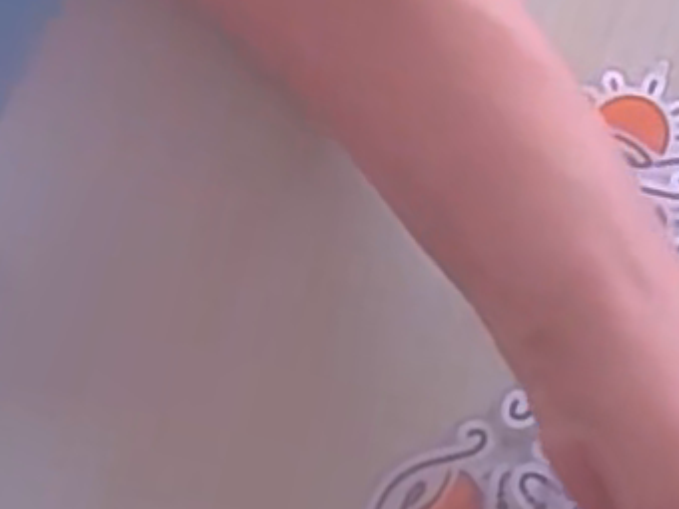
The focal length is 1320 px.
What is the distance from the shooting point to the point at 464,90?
243 millimetres

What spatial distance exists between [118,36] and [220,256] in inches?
2.27

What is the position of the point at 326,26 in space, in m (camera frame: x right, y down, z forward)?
(-0.002, -0.044, 0.259)

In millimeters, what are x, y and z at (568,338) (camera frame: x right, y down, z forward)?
(41, 15, 235)

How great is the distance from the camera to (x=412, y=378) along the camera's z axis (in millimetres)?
319

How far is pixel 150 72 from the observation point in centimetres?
32.7

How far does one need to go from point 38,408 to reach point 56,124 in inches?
2.64

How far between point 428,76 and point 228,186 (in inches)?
3.67

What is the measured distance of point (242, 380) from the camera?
32.6 cm

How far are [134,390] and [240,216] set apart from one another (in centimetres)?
4.8

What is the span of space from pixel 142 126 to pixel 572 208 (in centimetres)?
13.1

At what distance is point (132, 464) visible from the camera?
322 millimetres

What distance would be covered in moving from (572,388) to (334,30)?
0.272 ft

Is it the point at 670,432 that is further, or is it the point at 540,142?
the point at 540,142

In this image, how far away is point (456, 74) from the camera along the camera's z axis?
245mm

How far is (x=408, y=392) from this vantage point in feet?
1.045

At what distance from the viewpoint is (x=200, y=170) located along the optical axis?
0.329 m

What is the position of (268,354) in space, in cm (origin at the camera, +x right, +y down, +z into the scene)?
(-1.7, 2.4, 32.6)

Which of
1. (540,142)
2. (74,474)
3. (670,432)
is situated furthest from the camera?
(74,474)

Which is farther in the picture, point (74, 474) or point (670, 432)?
point (74, 474)

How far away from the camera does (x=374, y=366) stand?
0.321 meters

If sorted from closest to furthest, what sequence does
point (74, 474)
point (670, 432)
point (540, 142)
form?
point (670, 432), point (540, 142), point (74, 474)
